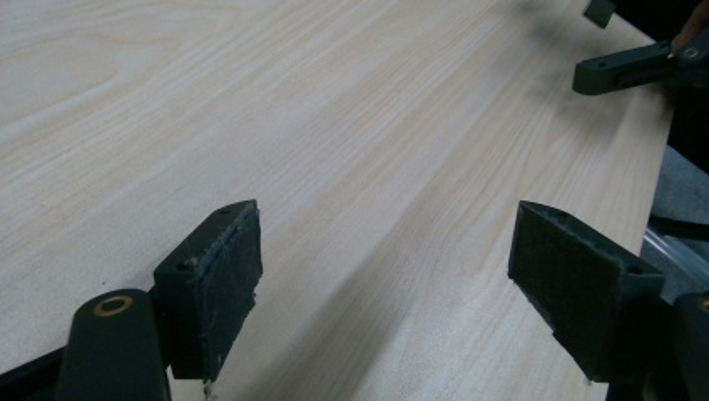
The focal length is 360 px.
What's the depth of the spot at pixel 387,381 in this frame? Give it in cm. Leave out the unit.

12.1

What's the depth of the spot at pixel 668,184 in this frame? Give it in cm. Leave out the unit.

141.3

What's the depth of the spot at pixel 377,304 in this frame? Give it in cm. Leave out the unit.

13.2

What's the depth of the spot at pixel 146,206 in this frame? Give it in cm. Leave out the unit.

12.5

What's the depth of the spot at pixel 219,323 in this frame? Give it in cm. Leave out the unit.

7.3

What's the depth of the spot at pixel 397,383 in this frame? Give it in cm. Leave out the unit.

12.1

